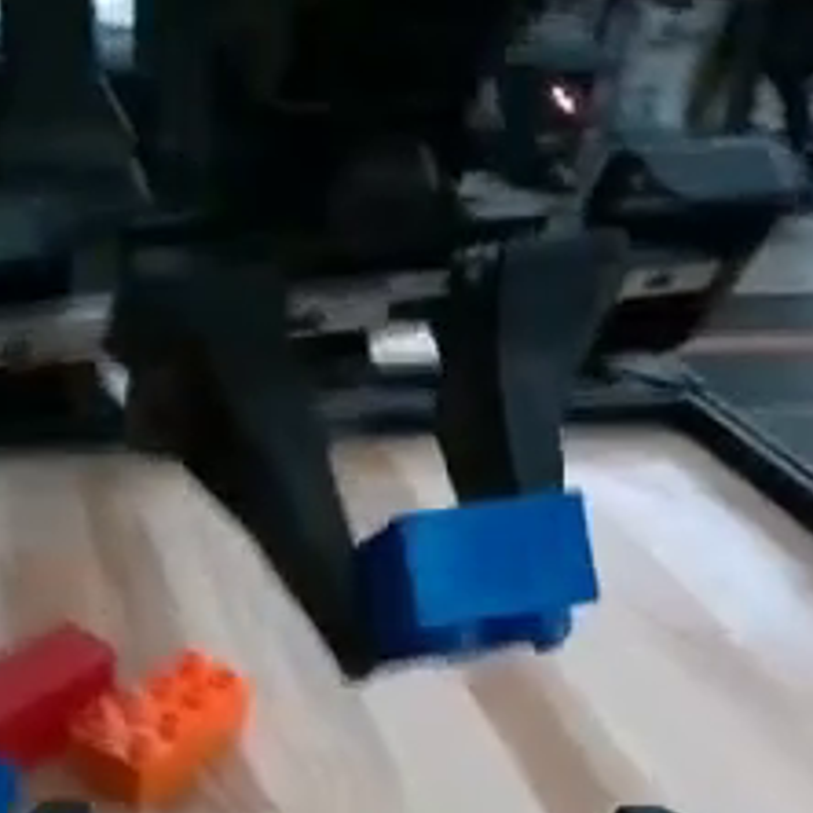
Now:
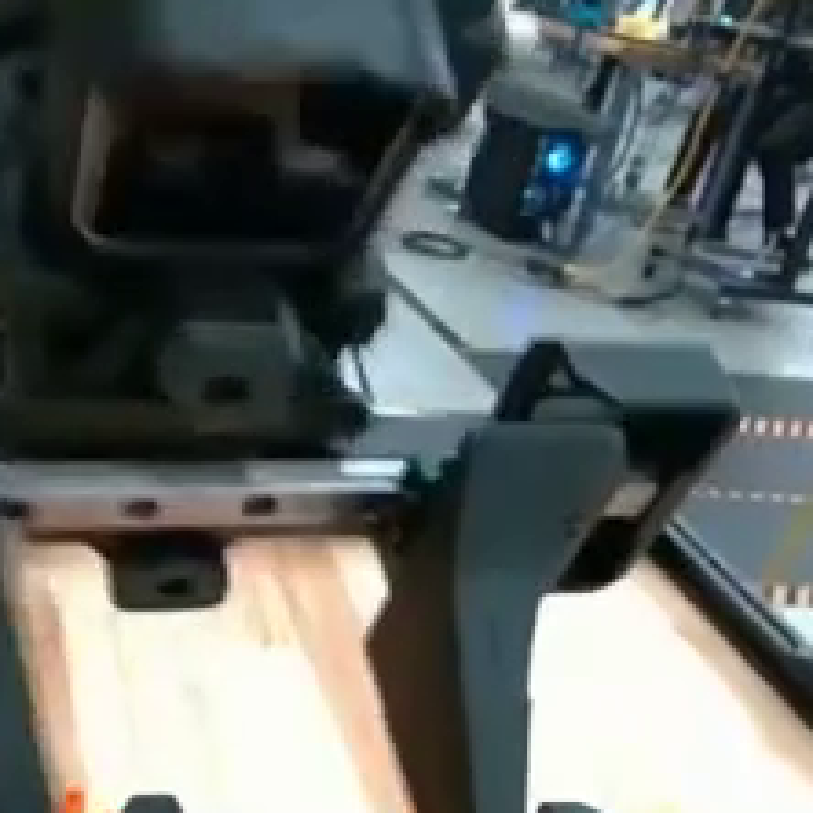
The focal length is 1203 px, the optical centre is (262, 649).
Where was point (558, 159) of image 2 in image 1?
[571, 99]
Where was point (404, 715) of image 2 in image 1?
[466, 466]
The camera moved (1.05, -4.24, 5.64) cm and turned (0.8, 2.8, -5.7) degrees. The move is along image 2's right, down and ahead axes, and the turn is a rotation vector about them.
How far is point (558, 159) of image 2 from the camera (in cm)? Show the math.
Same point in image 1: (571, 99)
Lens distortion: small
Without the rotation = (571, 99) rotated by (-0.8, -2.8, 5.7) degrees = (559, 156)
Disparity in y = 156 - 159 = -3 px, too small to triangulate
Estimated depth ≈ 487.0 cm
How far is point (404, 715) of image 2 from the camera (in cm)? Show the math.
Same point in image 1: (466, 466)
Lens distortion: small
Without the rotation = (466, 466) rotated by (-0.8, -2.8, 5.7) degrees = (422, 502)
Disparity in y = 502 - 715 = -213 px
Pixels from centre = 502 - 649 = -147 px
Depth = (focal length × move down - pixels from centre × move ahead) / disparity = (1203 × (-4.24) - (-147) × 5.64) / (-213) = (-5100.72 - (-829.08)) / (-213) = -4271.64 / (-213) = 20.1 cm
